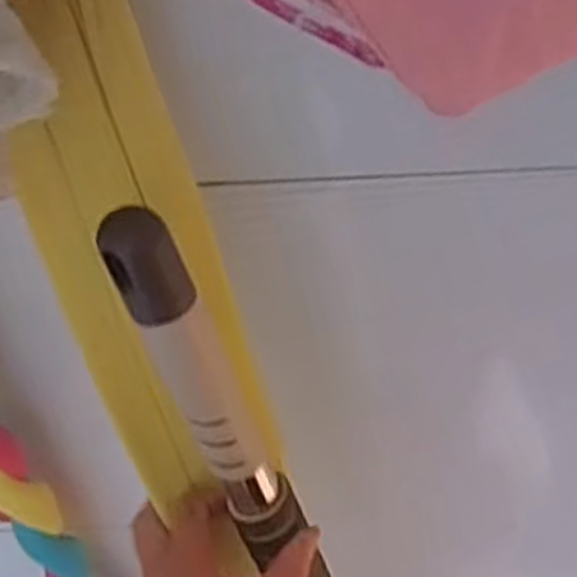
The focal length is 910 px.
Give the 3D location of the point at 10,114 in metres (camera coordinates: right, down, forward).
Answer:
(-0.089, -0.057, 0.303)

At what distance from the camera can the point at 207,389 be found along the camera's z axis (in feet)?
1.355

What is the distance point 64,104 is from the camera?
38.0cm

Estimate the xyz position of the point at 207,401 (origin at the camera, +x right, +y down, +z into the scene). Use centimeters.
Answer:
(-3.5, 5.0, 41.4)

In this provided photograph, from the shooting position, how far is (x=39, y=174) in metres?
0.393

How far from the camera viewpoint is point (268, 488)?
461mm

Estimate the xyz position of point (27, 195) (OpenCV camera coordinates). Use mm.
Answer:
(-110, -40, 397)

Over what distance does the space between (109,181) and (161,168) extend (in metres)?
0.023

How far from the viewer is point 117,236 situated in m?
0.361

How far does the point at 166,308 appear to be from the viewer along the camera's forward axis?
1.240 ft

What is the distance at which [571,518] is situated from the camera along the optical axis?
138.6cm

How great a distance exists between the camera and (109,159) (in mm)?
396

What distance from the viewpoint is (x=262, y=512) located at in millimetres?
461
